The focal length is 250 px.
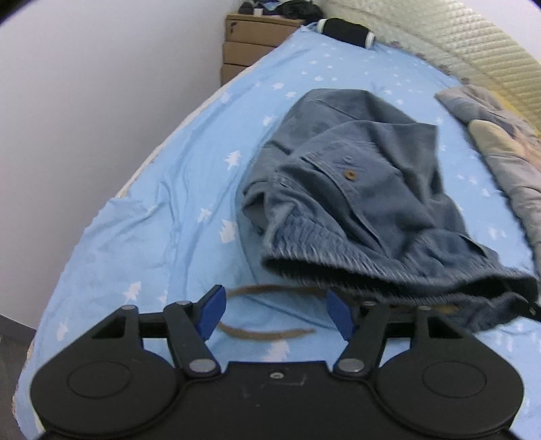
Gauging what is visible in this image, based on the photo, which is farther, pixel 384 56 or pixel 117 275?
pixel 384 56

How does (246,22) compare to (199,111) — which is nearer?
(199,111)

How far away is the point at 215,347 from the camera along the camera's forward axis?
9.50 inches

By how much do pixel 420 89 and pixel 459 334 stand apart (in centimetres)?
96.2

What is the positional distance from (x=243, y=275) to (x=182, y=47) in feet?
3.431

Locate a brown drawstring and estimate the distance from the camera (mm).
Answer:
(266,335), 254 mm

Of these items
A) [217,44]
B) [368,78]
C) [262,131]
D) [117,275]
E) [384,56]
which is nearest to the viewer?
[117,275]

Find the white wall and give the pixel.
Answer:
(84, 84)

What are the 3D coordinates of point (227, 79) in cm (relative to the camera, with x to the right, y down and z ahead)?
(-29.1, -87.1, 123.2)

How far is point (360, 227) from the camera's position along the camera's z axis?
217mm

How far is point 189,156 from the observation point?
1.250ft

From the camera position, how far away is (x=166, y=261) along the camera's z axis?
0.285 m

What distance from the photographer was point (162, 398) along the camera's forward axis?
45mm

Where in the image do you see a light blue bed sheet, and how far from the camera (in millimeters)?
(162, 210), 322 millimeters

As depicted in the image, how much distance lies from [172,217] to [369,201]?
0.818ft

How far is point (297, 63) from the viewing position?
2.096 ft

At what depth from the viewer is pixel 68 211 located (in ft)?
2.033

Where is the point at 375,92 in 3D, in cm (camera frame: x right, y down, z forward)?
(28.0, -39.6, 60.0)

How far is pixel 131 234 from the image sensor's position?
0.974ft

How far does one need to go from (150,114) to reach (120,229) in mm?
794
